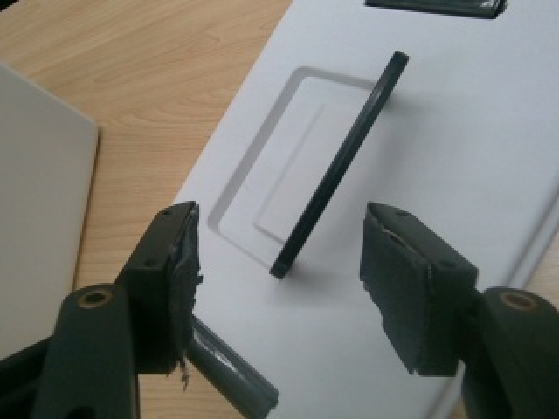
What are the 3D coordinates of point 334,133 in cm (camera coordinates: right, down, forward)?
(2.8, -4.0, 20.3)

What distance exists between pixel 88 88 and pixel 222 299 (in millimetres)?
295

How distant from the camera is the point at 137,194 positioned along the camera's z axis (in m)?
0.293

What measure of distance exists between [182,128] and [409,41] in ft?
0.564

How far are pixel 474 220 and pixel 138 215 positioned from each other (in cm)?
22.5

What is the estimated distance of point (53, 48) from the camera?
1.426ft

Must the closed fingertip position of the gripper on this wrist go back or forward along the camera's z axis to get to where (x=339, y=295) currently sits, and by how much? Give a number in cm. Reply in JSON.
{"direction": "forward", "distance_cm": 6.1}

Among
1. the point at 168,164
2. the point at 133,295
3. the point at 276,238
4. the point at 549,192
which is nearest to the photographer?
the point at 133,295

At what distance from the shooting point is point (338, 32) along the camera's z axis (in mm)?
218

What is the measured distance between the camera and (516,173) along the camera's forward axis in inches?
6.28

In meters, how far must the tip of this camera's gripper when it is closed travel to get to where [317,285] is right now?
0.075

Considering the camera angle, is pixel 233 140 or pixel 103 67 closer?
pixel 233 140

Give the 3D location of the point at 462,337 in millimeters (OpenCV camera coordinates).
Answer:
(34, 24, 74)

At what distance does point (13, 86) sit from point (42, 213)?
9.5 cm

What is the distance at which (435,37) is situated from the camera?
19.1 cm

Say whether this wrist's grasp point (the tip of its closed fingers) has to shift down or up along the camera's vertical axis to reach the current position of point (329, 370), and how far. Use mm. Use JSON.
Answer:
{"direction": "down", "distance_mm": 63}

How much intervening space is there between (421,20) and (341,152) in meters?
0.097

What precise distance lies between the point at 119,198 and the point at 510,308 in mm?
291

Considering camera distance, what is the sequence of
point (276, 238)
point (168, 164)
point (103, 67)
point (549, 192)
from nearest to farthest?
point (549, 192) < point (276, 238) < point (168, 164) < point (103, 67)

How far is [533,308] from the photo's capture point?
0.224 ft

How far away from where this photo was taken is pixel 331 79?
0.216 m

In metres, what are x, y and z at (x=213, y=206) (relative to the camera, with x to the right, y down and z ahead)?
(-0.038, -0.002, 0.219)

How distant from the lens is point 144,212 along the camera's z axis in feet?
0.932

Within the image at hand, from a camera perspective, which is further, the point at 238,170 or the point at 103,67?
the point at 103,67

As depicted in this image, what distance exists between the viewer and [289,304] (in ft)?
0.598

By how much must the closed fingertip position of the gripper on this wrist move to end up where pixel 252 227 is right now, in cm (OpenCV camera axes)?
(-1.4, 0.4, 9.5)

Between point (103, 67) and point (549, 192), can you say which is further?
point (103, 67)
